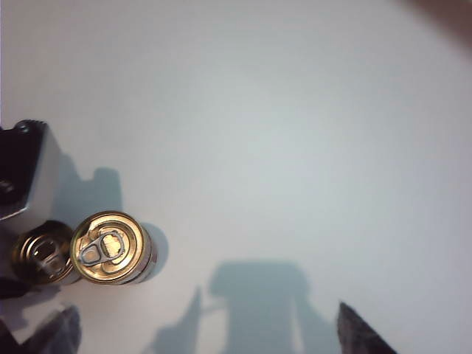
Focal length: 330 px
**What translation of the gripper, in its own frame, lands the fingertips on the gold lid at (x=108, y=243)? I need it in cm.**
9.3 to the left, 9.4 down and 12.6 forward

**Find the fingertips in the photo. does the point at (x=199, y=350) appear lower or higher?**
lower

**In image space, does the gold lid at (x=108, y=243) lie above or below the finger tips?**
above

